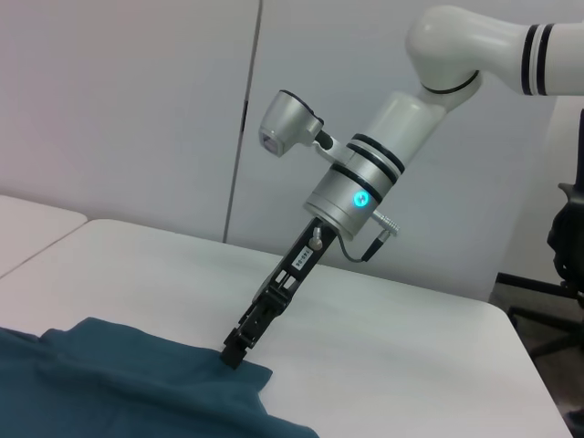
closer one? the point at (272, 358) / the point at (193, 282)
Answer in a sentence.
The point at (272, 358) is in front.
closer one? the point at (84, 255) / the point at (539, 224)
Answer in a sentence.
The point at (84, 255) is in front.
closer one? the point at (526, 328) / the point at (416, 54)
Answer in a sentence.
The point at (416, 54) is in front.
